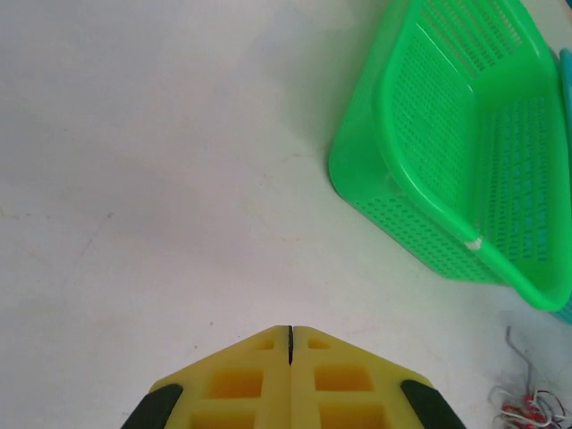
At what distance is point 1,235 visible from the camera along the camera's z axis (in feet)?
0.56

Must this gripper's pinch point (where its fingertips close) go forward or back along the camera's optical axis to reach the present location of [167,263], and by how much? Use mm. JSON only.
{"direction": "forward", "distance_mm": 121}

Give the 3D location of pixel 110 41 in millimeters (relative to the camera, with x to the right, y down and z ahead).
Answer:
(-115, -112, 227)

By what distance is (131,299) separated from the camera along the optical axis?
0.20 metres

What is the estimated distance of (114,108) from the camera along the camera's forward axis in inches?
8.59

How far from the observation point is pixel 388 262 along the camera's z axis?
1.065 feet

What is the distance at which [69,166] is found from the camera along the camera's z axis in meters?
0.20

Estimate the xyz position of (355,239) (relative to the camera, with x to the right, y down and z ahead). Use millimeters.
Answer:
(60, 23, 308)

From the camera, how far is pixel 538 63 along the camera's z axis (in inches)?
17.59

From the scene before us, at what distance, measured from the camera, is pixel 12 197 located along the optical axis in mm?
178

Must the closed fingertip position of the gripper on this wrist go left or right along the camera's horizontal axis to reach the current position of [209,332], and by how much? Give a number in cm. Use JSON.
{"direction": "left", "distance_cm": 4.9}

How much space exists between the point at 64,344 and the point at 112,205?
0.254ft

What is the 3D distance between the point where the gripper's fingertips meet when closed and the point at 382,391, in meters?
0.04

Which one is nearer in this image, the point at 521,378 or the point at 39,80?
the point at 39,80

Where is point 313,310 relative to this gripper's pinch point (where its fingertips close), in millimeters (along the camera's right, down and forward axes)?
(19, 38, 172)

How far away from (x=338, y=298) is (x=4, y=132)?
0.24 meters

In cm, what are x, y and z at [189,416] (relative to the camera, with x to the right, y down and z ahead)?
(-1.5, 3.2, 5.5)

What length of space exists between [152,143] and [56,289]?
102 millimetres

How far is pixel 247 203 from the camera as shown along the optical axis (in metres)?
0.26

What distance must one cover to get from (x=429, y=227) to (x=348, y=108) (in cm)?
12.8

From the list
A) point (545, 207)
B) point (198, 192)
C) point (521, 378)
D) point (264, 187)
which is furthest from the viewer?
point (521, 378)

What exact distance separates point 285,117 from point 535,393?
43.1 centimetres

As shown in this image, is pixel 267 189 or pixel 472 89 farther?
pixel 472 89

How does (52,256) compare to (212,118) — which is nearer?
(52,256)

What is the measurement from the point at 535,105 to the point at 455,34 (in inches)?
5.37

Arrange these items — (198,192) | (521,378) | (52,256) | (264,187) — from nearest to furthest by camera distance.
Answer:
(52,256)
(198,192)
(264,187)
(521,378)

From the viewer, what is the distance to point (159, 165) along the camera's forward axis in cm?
22.6
